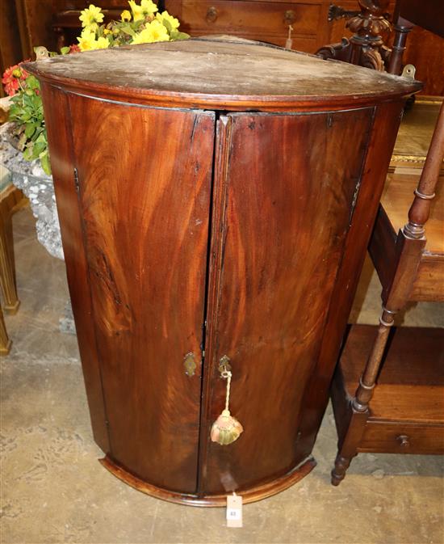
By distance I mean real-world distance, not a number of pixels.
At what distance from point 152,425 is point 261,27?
2628 mm

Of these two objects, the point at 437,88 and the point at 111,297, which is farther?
the point at 437,88

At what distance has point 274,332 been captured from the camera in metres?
1.16

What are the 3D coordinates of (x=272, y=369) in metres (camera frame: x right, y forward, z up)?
(0.13, 1.23, -0.24)

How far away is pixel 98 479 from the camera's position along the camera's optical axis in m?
1.59

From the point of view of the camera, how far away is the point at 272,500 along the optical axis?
1560 millimetres

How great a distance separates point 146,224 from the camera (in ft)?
3.25

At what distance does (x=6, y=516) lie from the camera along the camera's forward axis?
4.82 feet

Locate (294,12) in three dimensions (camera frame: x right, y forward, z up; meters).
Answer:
(0.44, 3.03, 1.59)

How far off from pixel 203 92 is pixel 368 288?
6.62 feet

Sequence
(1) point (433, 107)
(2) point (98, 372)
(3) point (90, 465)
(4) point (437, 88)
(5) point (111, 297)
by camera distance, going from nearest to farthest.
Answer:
1. (5) point (111, 297)
2. (2) point (98, 372)
3. (3) point (90, 465)
4. (1) point (433, 107)
5. (4) point (437, 88)

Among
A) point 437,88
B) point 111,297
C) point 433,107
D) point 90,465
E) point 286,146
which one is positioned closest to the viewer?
point 286,146

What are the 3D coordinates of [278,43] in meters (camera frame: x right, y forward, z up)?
(0.36, 3.16, 1.46)

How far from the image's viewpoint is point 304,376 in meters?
1.31

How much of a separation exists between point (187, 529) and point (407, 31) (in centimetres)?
163

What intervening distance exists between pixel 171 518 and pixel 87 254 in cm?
88

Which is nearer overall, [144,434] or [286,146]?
[286,146]

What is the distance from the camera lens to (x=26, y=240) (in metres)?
2.80

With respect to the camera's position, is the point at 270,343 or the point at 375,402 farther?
the point at 375,402

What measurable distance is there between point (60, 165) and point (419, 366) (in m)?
1.30

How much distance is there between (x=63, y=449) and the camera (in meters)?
1.68

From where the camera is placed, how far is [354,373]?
1601mm

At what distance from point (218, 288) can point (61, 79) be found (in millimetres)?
494
